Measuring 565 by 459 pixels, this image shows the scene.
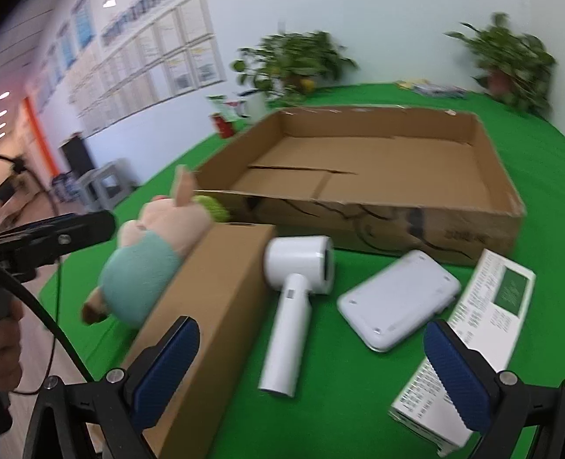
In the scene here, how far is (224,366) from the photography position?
18.8 cm

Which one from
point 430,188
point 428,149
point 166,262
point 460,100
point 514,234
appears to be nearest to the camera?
point 514,234

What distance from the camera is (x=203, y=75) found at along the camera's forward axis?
1.357 m

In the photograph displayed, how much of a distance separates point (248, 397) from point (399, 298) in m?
0.151

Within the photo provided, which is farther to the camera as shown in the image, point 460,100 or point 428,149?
point 460,100

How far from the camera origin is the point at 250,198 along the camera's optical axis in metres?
0.284

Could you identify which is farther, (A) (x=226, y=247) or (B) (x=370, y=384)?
(A) (x=226, y=247)

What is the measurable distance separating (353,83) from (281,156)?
0.822 meters

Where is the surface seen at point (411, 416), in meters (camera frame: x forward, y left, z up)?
(0.120, -0.076, -0.115)

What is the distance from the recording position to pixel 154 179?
66.4cm

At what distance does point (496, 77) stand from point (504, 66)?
112mm

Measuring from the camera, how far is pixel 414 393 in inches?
5.15

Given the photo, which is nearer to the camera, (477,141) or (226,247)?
(226,247)

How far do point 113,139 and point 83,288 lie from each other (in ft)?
8.093

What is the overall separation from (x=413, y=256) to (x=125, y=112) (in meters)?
2.441

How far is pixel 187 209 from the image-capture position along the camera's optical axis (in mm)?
291

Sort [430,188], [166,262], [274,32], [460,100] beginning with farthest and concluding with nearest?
[274,32] > [460,100] > [430,188] > [166,262]

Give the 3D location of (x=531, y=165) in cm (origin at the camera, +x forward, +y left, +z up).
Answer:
(32.8, -46.5, 13.1)

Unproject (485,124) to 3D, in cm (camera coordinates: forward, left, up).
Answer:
(49.8, -51.1, 28.1)

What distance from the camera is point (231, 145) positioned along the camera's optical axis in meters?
0.439

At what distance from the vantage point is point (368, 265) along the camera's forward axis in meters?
0.262

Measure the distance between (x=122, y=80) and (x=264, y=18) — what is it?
1.377 meters

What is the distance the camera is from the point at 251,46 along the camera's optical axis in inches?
44.50
